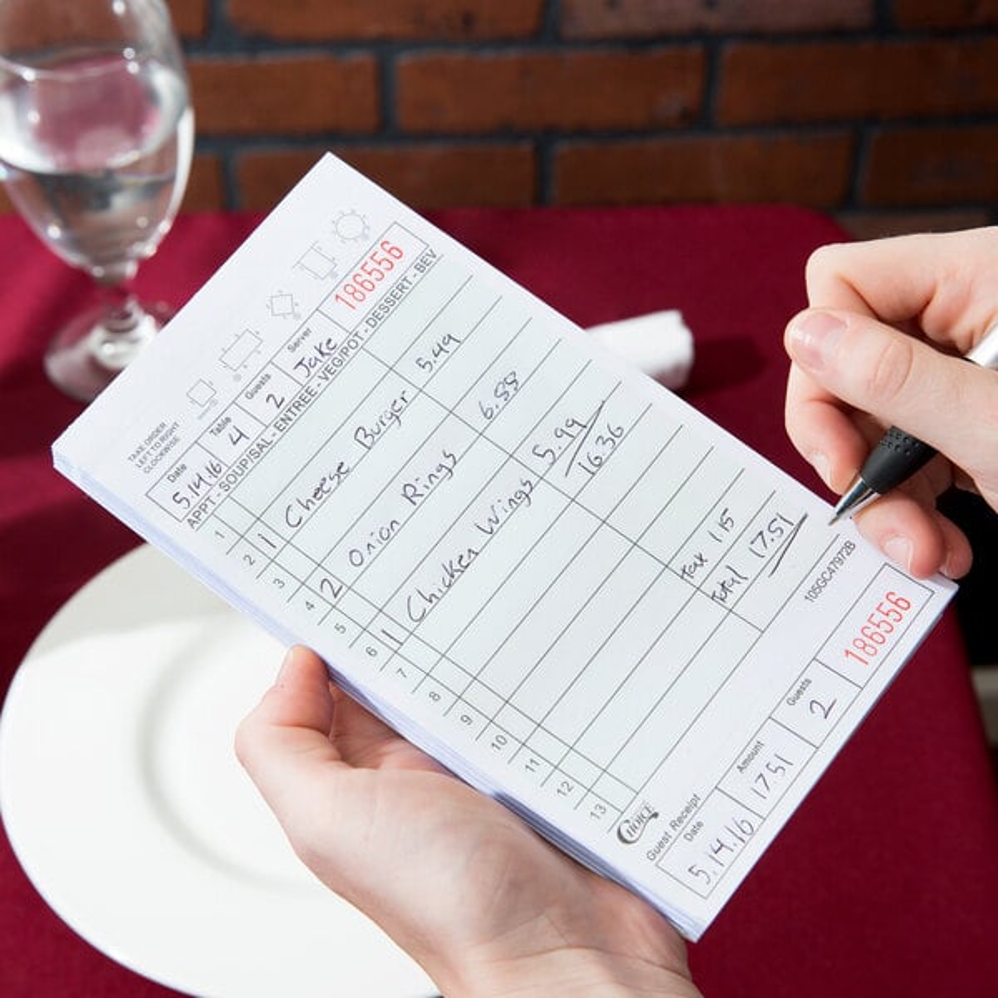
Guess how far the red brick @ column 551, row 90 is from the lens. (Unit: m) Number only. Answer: 1.44
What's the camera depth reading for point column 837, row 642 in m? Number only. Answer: 0.84
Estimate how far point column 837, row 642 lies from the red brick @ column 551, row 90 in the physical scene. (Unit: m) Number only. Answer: 0.69
